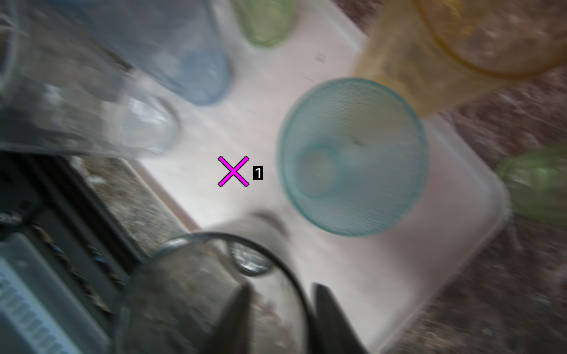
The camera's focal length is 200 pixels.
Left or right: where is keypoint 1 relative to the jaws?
left

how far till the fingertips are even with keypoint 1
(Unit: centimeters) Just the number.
14.2

